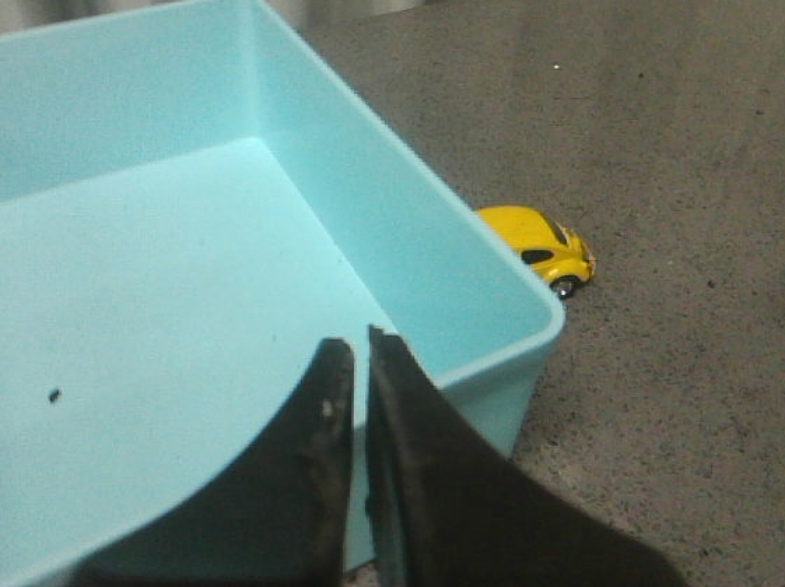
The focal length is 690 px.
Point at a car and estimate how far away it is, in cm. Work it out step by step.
Position in the image: (538, 246)
Endpoints: (509, 206), (586, 283)
Size in pixels = sqrt((586 - 509)^2 + (283 - 206)^2) = 109 px
Real size: about 5.7 cm
Distance from the camera = focal length * real size / size in pixels = 690 * 5.7 / 109 = 36.1 cm
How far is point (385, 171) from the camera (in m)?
0.306
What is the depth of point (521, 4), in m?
0.672
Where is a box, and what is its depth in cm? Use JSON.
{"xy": [121, 280], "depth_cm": 37.7}
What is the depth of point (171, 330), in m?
0.349
